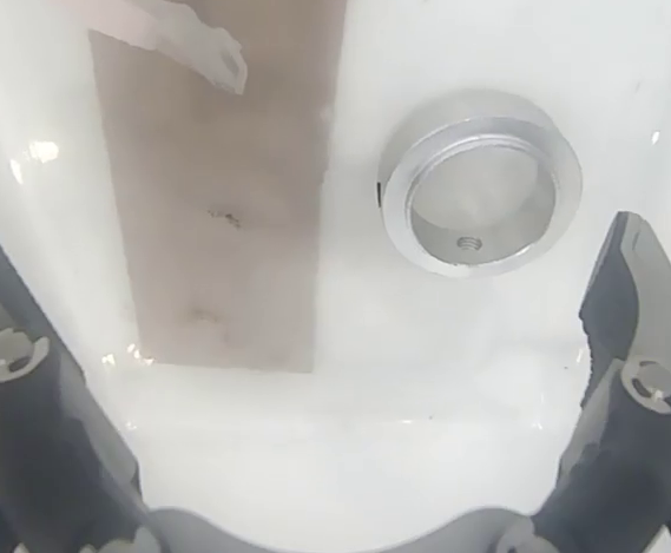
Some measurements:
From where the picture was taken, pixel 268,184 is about 15.4 centimetres away.
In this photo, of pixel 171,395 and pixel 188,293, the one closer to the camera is pixel 188,293.
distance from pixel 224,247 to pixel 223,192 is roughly 2.0 centimetres
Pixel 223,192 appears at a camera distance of 15.6 centimetres.
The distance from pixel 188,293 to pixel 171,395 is 5.7 centimetres.
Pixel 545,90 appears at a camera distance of 13.1 centimetres.
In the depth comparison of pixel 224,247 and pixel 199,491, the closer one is pixel 224,247.
